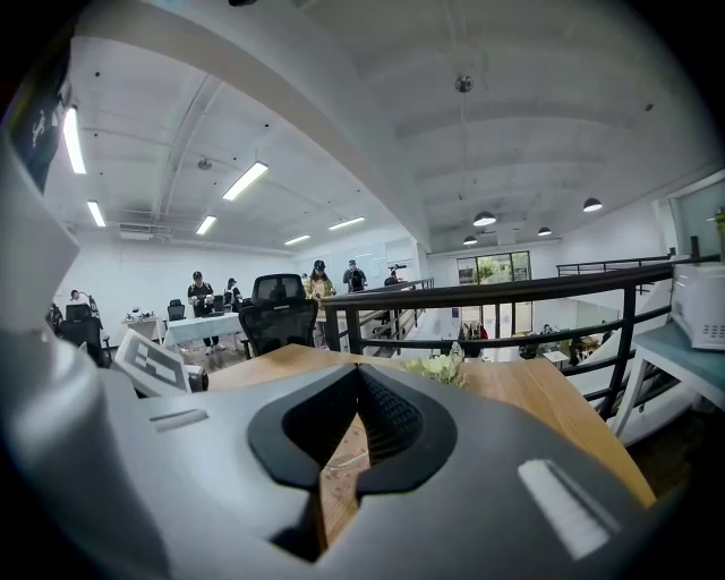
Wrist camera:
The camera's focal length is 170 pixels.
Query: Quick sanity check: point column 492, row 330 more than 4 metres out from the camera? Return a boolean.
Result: True
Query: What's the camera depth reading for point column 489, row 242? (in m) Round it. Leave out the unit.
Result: 5.4
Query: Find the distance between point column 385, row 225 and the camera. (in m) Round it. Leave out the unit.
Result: 5.6
